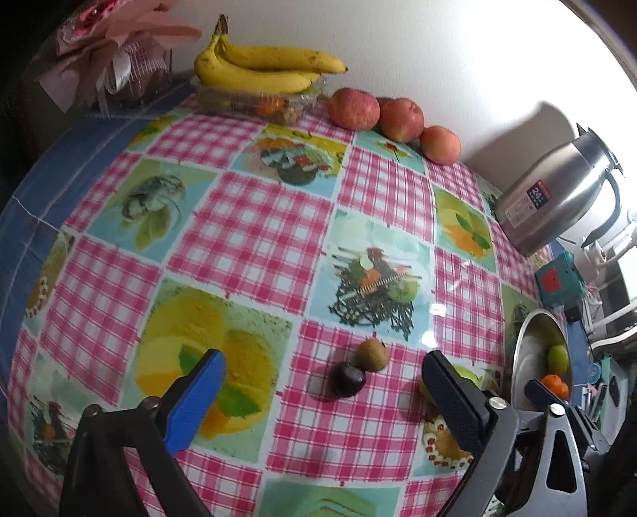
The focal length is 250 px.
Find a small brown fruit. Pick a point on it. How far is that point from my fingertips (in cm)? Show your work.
Where the fingertips would meet: pixel (322, 343), depth ≈ 13.1 cm
Small brown fruit: pixel (372, 356), depth ≈ 16.6 cm
Forward = object depth - fingertip depth = 16.6 - 13.1 = 3.5 cm
Right of the fingertips ≈ 3.6 cm
Down from the fingertips ≈ 2.0 cm
Total distance = √(forward² + right² + down²) = √(3.5² + 3.6² + 2.0²) = 5.4 cm
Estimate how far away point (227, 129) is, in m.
0.251
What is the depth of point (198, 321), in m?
0.164
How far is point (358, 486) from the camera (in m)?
0.139
